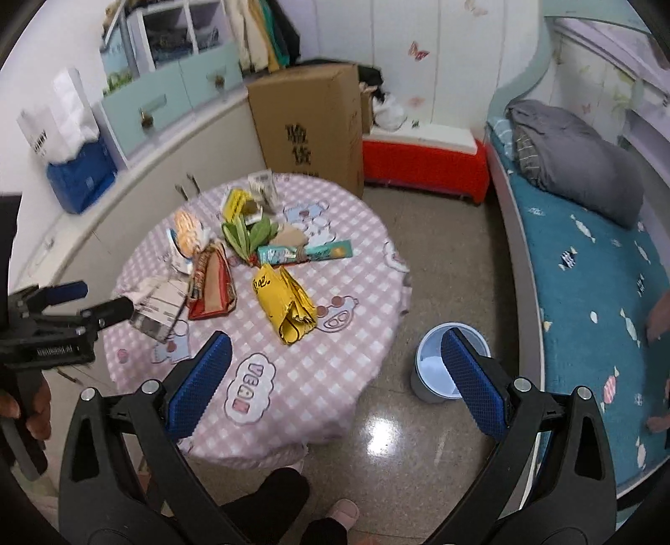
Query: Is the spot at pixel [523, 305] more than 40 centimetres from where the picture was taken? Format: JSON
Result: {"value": true}
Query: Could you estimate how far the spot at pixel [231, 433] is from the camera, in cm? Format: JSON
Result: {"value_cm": 23.8}
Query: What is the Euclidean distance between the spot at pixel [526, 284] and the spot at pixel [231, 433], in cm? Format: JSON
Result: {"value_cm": 91.4}
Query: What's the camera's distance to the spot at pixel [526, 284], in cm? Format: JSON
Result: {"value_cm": 70.9}
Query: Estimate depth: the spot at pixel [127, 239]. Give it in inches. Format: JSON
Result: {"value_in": 24.2}
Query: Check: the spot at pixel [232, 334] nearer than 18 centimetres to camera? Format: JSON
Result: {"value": false}
